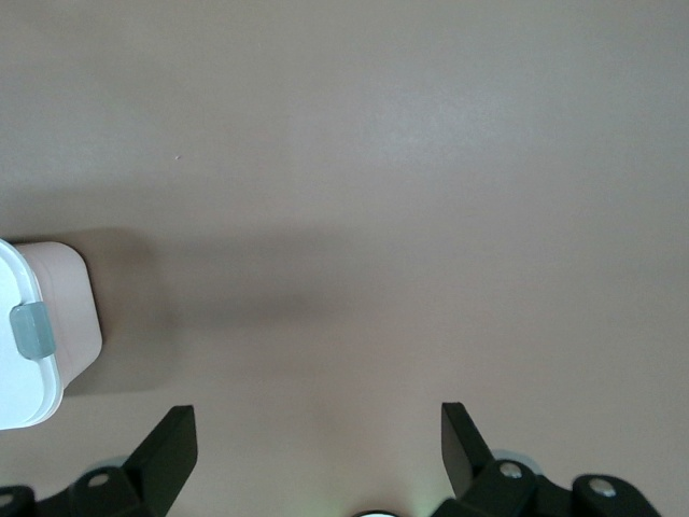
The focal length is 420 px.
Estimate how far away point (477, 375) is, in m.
0.63
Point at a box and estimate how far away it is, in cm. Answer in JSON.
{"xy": [48, 324], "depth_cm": 48.9}
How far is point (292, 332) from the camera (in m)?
0.63
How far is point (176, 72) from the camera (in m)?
0.55
